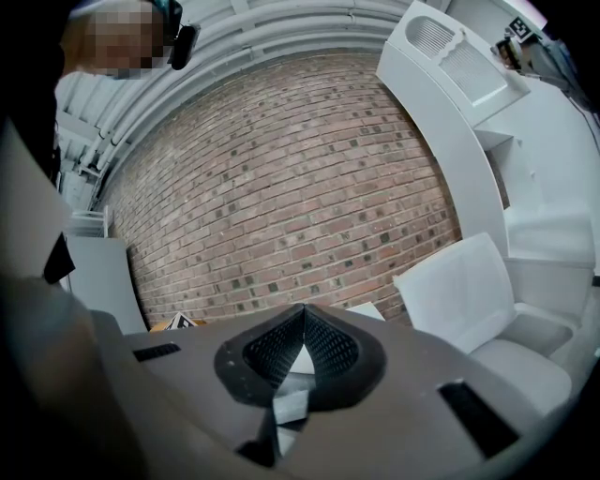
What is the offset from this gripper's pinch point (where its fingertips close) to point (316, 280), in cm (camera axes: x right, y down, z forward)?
(6.9, 12.9, 48.5)

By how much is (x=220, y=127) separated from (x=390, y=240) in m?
1.114

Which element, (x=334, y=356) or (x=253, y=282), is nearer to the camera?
(x=334, y=356)

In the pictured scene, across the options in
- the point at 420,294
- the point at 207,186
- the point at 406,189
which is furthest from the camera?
the point at 207,186

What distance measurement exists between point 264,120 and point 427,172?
901 millimetres

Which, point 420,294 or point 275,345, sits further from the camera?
point 420,294

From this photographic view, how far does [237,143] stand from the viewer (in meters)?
0.640

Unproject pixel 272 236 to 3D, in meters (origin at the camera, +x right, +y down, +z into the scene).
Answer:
(-0.131, -0.007, 0.613)

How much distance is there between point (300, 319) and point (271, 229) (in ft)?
1.803

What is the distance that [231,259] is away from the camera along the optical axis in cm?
63.1

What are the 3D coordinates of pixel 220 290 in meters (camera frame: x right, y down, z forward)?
(-0.411, 0.262, 0.635)

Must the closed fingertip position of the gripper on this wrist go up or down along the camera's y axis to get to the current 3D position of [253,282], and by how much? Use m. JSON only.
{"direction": "down", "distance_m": 0.152}

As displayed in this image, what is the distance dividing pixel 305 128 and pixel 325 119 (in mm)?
124

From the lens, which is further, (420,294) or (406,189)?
(406,189)

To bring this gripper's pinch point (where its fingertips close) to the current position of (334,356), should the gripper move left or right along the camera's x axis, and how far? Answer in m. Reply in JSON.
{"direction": "right", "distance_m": 0.024}

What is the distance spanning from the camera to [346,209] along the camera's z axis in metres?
0.583

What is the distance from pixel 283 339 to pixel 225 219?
0.687 m

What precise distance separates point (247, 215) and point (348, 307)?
2.037 ft

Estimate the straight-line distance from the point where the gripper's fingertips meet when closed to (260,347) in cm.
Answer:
5.3

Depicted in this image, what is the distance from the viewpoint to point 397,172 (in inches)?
22.12

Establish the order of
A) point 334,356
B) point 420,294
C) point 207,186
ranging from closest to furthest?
point 334,356
point 420,294
point 207,186

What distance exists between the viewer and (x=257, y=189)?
0.623m

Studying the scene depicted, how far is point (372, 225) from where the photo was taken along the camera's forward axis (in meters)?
0.572

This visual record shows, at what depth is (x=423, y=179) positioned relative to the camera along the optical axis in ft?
1.795

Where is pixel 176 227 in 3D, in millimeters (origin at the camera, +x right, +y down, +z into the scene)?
(-736, -65, 670)

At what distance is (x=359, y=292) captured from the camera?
0.573 metres

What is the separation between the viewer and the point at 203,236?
0.648 metres
